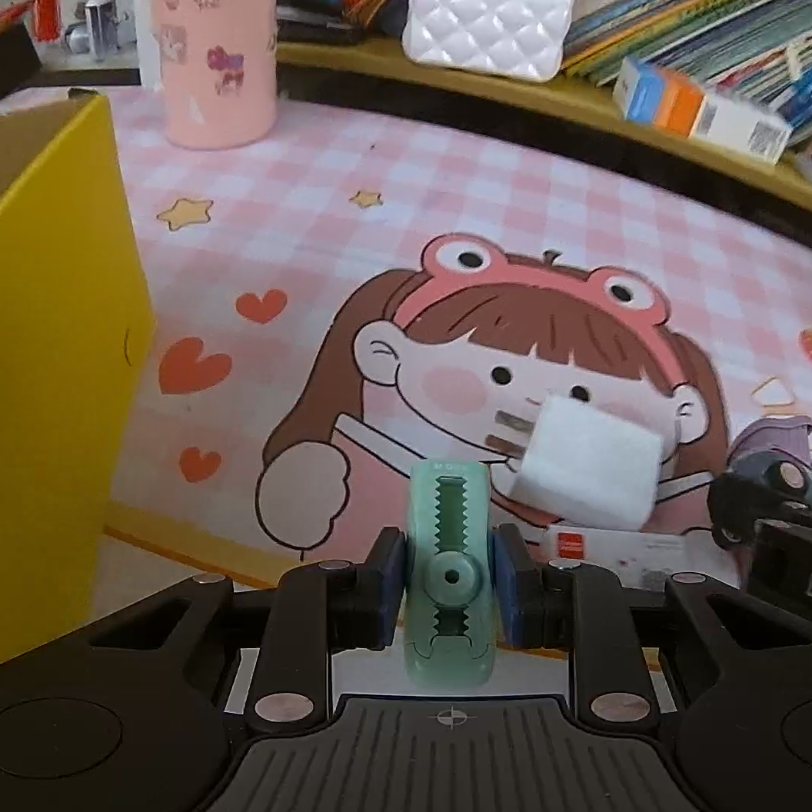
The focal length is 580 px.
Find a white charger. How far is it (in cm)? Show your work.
Position in the image: (591, 468)
Edges: (527, 444), (656, 492)
Span in the image = √((656 - 527)² + (492 - 444)²) = 138 px
Real span ≈ 5.2 cm
Depth = focal length × real span / span in the image = 580 × 5.2 / 138 = 21.9 cm
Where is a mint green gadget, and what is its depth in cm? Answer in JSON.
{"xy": [450, 604], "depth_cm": 13.4}
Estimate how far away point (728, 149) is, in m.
0.409
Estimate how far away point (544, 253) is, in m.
0.331
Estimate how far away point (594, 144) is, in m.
0.432
